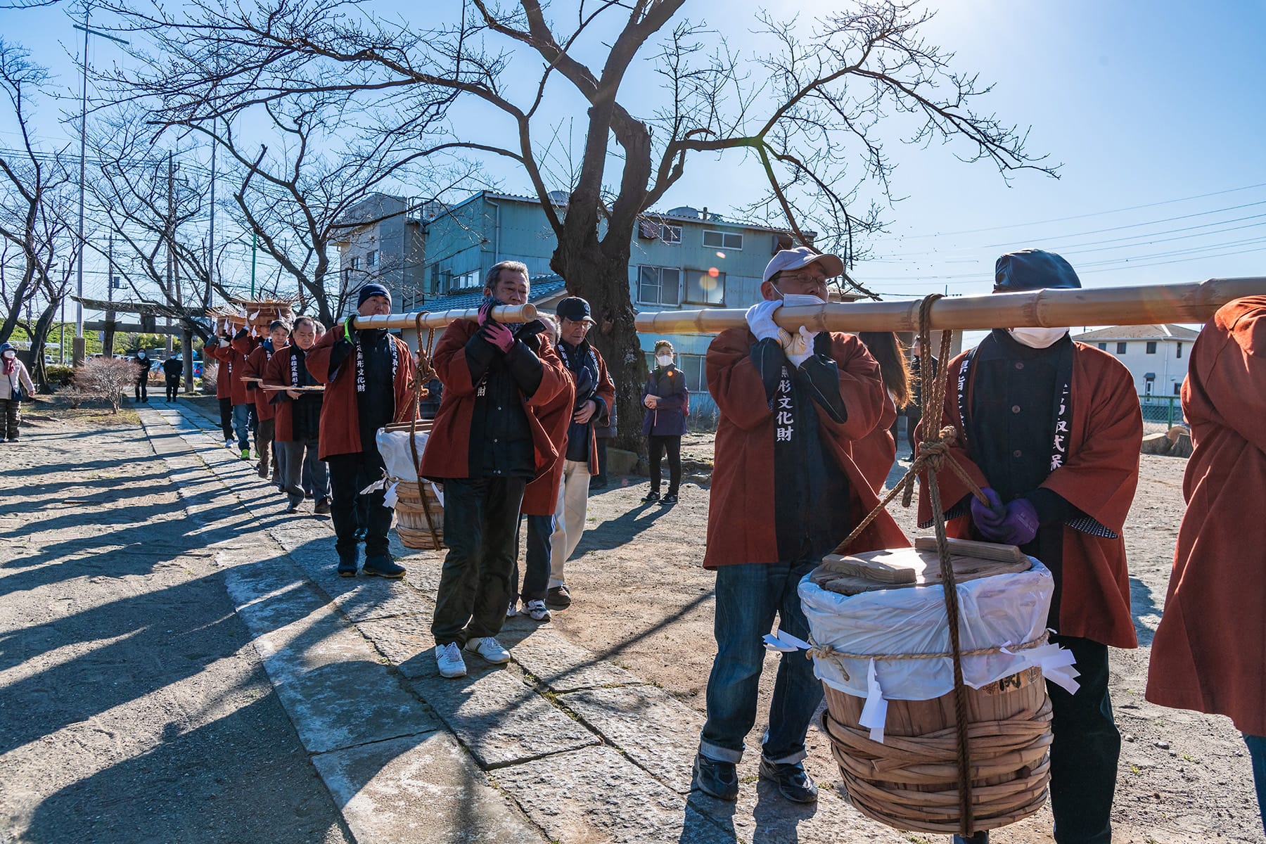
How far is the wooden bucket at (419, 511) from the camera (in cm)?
455.5
